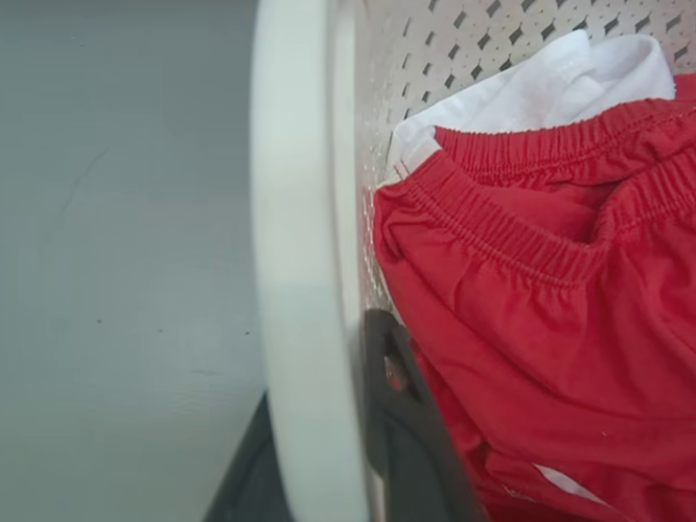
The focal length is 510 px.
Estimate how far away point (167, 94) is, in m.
0.24
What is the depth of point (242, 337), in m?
0.23
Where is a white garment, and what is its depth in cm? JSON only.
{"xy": [554, 90], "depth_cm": 18.4}
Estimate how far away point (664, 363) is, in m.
0.16
